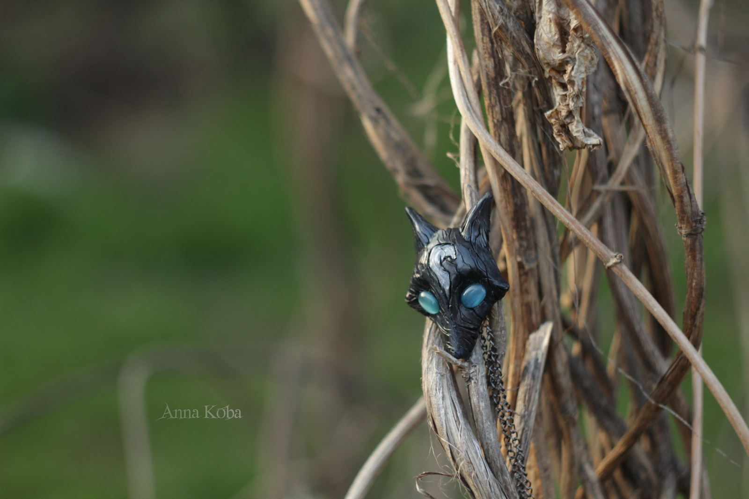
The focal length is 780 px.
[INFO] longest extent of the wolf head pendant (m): 0.05
